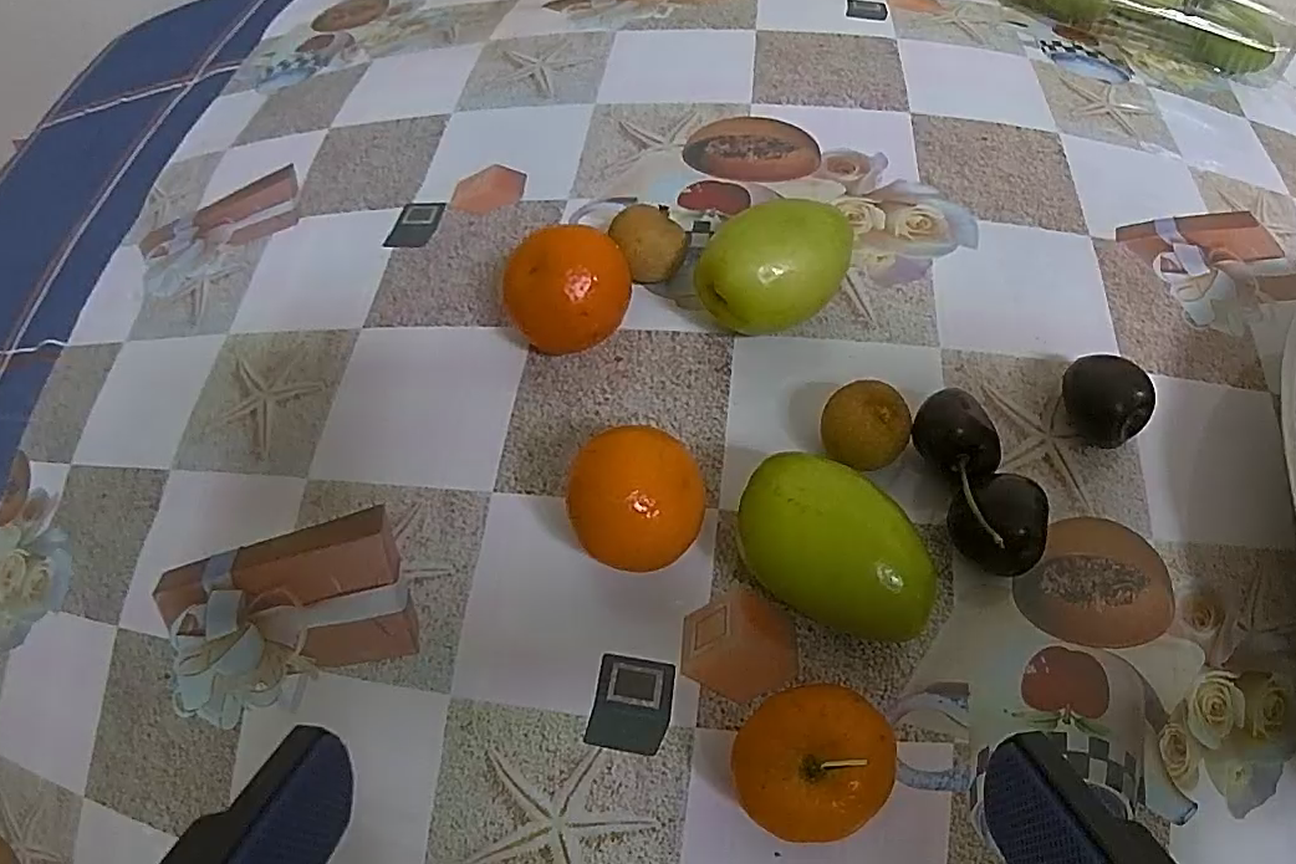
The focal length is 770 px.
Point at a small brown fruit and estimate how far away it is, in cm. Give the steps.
Position in the image: (866, 422)
Edges: (821, 425), (909, 425)
Size in pixels = 909 − 821 = 88 px
Physical size ≈ 2.4 cm
Depth = focal length × physical size / size in pixels = 770 × 2.4 / 88 = 21.0 cm
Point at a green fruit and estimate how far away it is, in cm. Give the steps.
Position in the image: (823, 538)
Edges: (741, 496), (934, 597)
Size in pixels = √((934 − 741)² + (597 − 496)²) = 218 px
Physical size ≈ 5.3 cm
Depth = focal length × physical size / size in pixels = 770 × 5.3 / 218 = 18.7 cm
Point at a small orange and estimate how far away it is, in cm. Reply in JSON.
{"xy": [817, 752], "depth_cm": 15.6}
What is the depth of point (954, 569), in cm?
20.0
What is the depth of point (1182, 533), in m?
0.196
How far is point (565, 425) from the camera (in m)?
0.231
